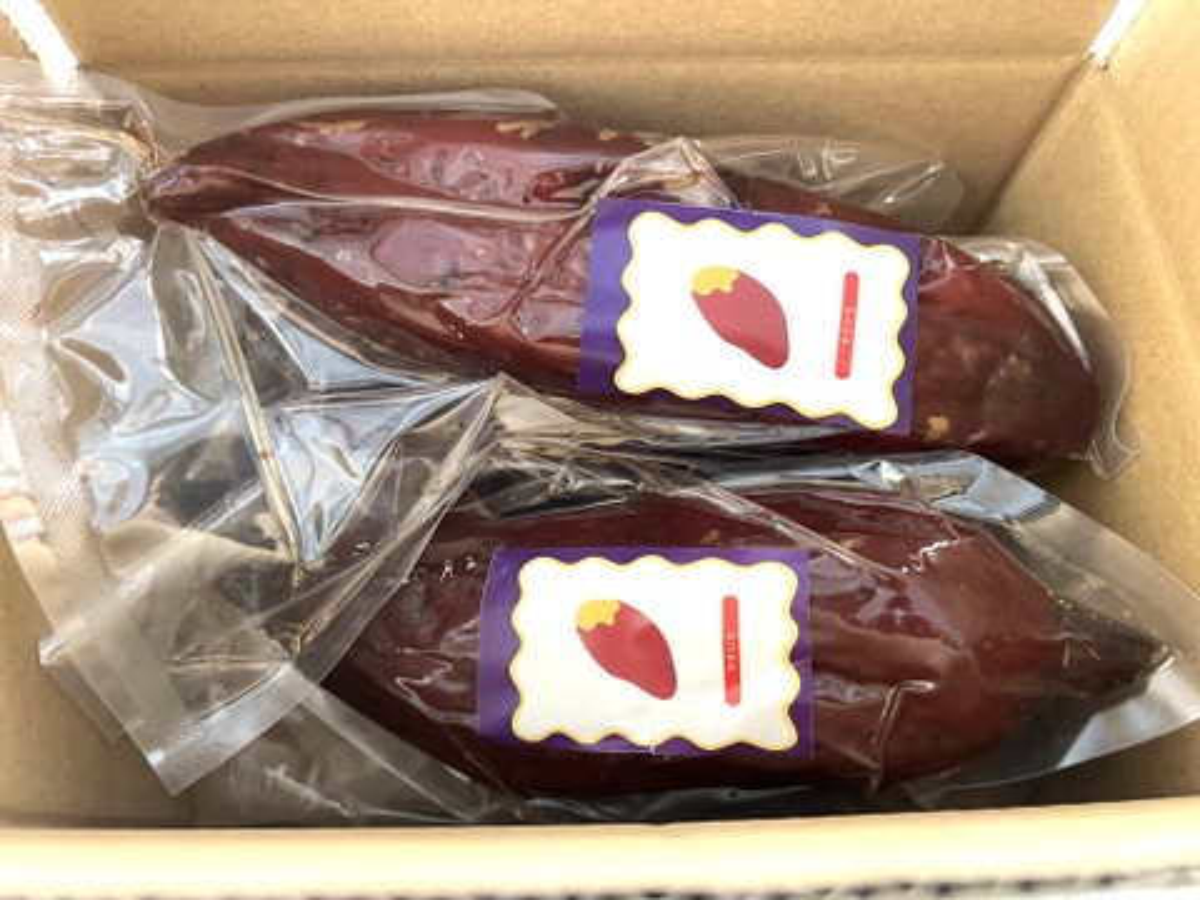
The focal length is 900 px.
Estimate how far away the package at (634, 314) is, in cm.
21.1
